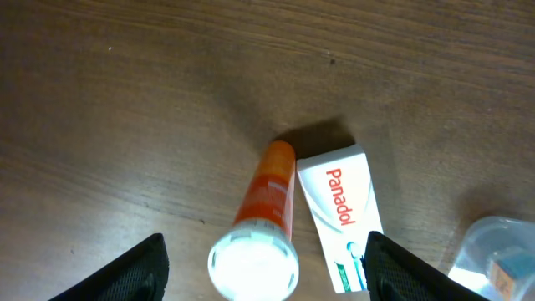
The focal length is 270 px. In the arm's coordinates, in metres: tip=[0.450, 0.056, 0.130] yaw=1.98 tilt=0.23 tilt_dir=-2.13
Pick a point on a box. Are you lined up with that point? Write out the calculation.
Box: at (342, 212)
Going straight down, the gripper lands at: (265, 246)
Error right in the image ≈ 0.044 m
Error up in the image ≈ -0.042 m (measured parallel to the ground, though from here the point appears above the landing spot)
Image right, in the arm's axes = (cos(yaw), sin(yaw)) = (cos(1.98), sin(1.98)) = (-0.398, 0.917)
Image up, in the arm's axes = (-sin(yaw), cos(yaw)) = (-0.917, -0.398)
Move = error right × image right + error up × image up = 0.044 × (-0.398, 0.917) + (-0.042) × (-0.917, -0.398) = (0.021, 0.057) m
Target = tip + move = (0.450, 0.056) + (0.021, 0.057) = (0.471, 0.113) m
Length of the move = √(0.021² + 0.057²) = 0.061 m
Lined up (within 0.02 m)? 0.061 ≥ 0.02, so no
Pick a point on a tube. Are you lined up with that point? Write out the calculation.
Tube: at (267, 208)
Going straight down, the gripper lands at: (265, 246)
Error right in the image ≈ -0.002 m
Error up in the image ≈ 0.004 m
Image right, in the arm's axes = (cos(yaw), sin(yaw)) = (cos(1.98), sin(1.98)) = (-0.398, 0.917)
Image up, in the arm's axes = (-sin(yaw), cos(yaw)) = (-0.917, -0.398)
Move = error right × image right + error up × image up = -0.002 × (-0.398, 0.917) + 0.004 × (-0.917, -0.398) = (-0.003, -0.003) m
Target = tip + move = (0.450, 0.056) + (-0.003, -0.003) = (0.447, 0.053) m
Length of the move = √((-0.003)² + (-0.003)²) = 0.004 m
Lined up (within 0.02 m)? 0.004 < 0.02, so yes
